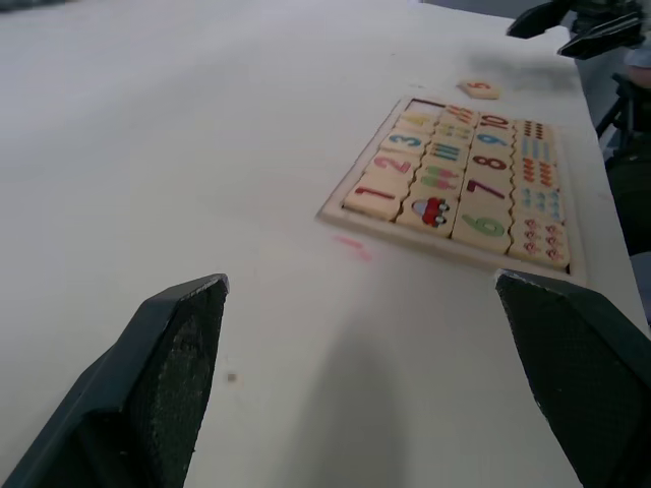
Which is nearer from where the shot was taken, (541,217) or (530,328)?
(530,328)

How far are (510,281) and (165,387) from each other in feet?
0.258

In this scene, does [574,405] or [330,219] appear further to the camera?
[330,219]

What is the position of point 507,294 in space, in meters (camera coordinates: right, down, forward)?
(0.045, 0.013, 0.098)

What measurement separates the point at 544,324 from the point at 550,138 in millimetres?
271

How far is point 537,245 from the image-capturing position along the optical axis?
0.198 metres

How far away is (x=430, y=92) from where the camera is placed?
0.370 meters

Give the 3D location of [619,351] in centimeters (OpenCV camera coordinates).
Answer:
(4.6, 1.7, 6.2)

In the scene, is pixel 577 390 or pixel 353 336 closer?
pixel 577 390

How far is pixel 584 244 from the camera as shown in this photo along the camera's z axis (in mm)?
210

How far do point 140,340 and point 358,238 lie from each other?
0.141 m

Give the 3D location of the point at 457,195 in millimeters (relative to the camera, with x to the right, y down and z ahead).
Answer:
(74, -27, 225)

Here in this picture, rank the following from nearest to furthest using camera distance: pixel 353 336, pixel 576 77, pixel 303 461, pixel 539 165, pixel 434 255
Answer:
pixel 303 461 → pixel 353 336 → pixel 434 255 → pixel 539 165 → pixel 576 77

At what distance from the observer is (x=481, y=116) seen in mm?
321

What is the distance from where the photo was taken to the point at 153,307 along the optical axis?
72mm

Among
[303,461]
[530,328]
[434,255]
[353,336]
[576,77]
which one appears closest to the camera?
[530,328]

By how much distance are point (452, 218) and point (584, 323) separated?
144 millimetres

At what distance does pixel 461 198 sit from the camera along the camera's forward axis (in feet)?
0.734

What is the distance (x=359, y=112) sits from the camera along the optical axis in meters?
0.317

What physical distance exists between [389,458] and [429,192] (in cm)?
14.7

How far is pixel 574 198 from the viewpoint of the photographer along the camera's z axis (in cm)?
24.4

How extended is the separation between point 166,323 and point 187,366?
0.038ft

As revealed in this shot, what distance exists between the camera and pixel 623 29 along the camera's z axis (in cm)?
40.2
